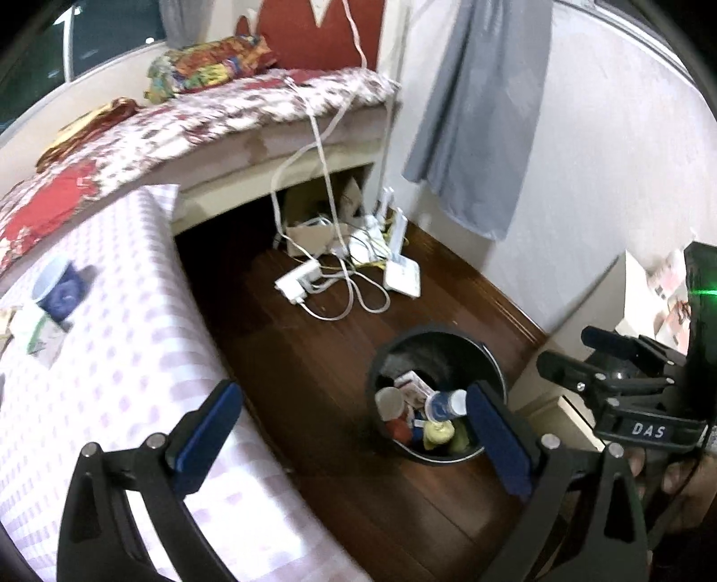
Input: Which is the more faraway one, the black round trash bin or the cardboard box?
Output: the cardboard box
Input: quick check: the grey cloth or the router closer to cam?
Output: the grey cloth
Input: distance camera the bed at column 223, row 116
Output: approx. 42.4 centimeters
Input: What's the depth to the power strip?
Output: approx. 75.2 centimeters
